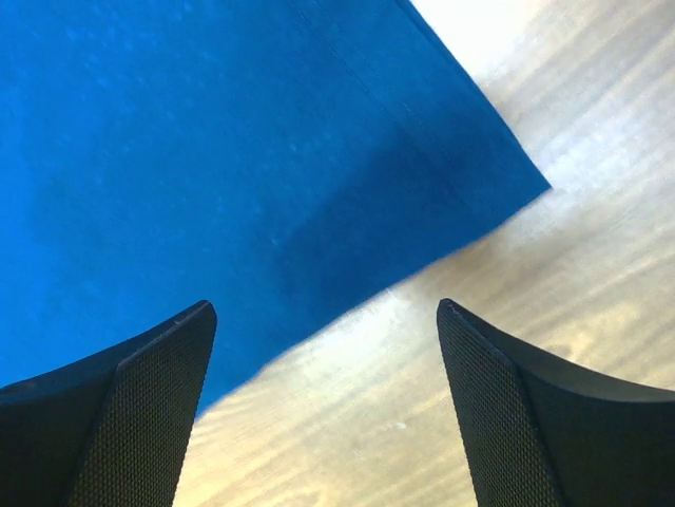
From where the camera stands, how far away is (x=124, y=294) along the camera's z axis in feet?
0.674

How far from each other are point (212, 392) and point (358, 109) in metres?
0.157

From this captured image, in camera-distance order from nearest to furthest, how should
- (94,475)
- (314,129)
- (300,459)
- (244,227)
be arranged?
(94,475)
(314,129)
(244,227)
(300,459)

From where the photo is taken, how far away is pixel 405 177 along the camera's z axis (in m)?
0.157

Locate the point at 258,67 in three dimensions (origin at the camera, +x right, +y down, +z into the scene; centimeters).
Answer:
(-3.1, -7.1, 15.5)

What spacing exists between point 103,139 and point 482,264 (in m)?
0.169

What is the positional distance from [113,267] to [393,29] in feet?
0.544

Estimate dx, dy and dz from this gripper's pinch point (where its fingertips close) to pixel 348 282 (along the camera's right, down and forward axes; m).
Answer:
(0.010, -0.008, 0.027)

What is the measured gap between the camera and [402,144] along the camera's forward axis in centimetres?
15.3

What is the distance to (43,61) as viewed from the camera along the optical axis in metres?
0.174

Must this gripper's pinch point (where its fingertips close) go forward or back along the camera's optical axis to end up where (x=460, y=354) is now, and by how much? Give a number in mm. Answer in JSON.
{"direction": "back", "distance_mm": 29}

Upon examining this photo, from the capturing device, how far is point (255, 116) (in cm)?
16.2

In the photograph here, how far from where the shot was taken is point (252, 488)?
0.232m

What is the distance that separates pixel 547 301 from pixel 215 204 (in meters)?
0.142

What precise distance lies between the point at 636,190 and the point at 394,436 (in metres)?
0.145

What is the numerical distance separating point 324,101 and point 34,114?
0.441ft

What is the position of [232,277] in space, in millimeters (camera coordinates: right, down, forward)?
(-49, 10, 188)

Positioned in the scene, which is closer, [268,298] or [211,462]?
[268,298]

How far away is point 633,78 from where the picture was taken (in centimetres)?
13.1

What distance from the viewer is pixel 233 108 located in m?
0.163

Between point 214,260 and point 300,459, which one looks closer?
point 214,260

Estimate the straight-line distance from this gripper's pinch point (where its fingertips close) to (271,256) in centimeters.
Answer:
4.4

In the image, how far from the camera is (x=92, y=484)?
7.6cm

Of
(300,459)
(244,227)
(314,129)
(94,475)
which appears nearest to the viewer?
(94,475)

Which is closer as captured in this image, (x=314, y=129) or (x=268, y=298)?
(x=314, y=129)

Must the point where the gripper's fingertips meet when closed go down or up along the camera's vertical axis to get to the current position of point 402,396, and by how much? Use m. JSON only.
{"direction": "down", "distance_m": 0.045}

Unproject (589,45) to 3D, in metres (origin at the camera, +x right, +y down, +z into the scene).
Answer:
(0.080, -0.067, 0.131)
